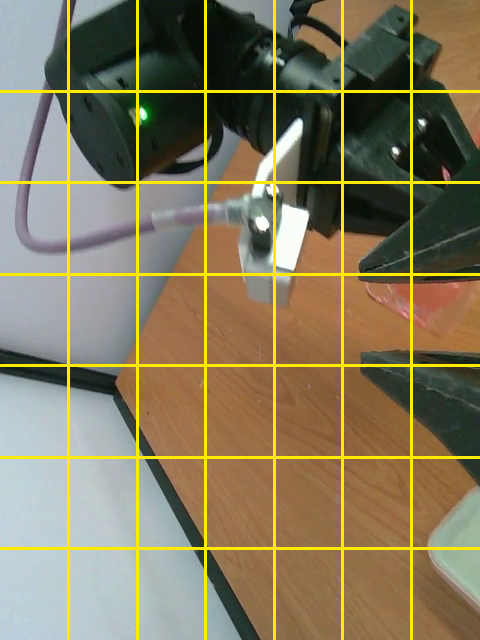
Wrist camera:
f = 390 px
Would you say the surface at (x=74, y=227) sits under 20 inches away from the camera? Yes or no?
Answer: No.
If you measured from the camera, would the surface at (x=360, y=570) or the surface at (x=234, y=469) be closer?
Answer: surface at (x=360, y=570)
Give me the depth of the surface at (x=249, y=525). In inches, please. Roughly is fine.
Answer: 16
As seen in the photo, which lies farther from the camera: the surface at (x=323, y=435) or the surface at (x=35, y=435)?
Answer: surface at (x=35, y=435)
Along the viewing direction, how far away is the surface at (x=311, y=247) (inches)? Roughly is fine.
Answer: 18
